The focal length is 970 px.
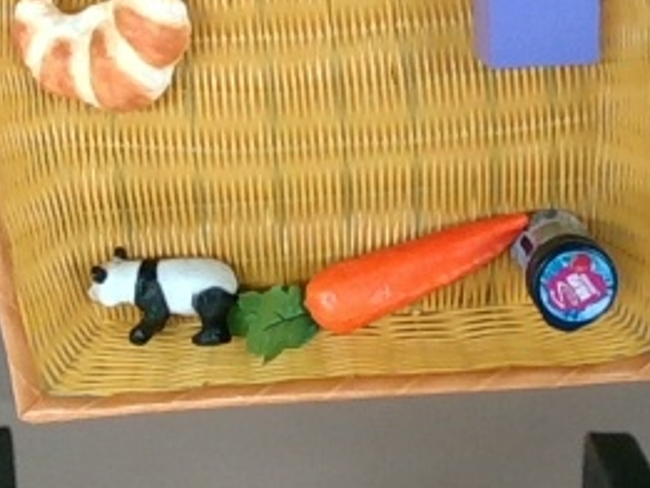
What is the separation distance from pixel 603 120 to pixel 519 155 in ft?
0.182

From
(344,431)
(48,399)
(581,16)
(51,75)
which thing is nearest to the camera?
(581,16)

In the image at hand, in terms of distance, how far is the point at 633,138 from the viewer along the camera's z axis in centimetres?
55.5

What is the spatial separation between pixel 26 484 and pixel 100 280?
0.163 m

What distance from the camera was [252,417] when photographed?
2.132ft

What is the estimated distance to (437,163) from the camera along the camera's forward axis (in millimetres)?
596

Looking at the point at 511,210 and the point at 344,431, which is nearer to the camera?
the point at 511,210

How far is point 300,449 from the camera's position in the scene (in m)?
0.655

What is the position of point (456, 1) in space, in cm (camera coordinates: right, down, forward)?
(8.0, -14.7, 57.0)

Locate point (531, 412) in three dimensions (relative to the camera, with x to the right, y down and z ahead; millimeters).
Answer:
(135, 108, 644)

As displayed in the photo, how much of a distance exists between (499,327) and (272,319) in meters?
0.139

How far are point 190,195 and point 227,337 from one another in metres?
0.091

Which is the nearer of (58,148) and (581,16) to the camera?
(581,16)

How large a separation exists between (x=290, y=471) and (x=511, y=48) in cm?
31.8

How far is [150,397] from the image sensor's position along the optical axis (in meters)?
0.584

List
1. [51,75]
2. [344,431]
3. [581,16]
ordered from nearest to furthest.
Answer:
[581,16]
[51,75]
[344,431]

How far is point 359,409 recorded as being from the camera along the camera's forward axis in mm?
647

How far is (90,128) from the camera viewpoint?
1.957 ft

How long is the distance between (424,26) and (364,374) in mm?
211

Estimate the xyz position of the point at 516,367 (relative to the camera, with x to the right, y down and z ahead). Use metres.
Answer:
(0.113, 0.071, 0.576)

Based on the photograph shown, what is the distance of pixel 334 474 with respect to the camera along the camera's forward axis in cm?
65.9

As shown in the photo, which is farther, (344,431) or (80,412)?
(344,431)

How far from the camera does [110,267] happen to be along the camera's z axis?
60.1 cm
